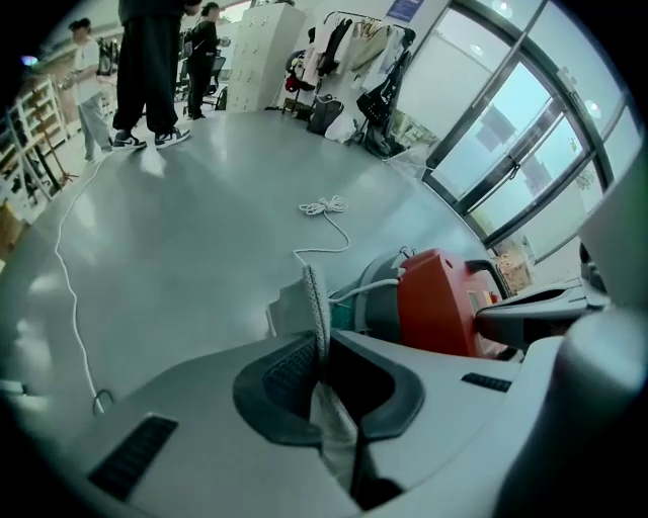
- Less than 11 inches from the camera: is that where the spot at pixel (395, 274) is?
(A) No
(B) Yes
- B
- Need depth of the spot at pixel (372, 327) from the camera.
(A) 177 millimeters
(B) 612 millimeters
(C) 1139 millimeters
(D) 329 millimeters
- A
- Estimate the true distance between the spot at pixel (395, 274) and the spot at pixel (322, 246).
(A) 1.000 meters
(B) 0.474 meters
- B
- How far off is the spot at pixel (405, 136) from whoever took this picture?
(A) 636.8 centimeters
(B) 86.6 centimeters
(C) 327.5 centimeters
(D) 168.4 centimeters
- D
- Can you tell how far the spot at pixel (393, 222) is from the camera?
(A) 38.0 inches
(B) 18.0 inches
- A
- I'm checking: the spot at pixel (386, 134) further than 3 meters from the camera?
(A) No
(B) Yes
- A
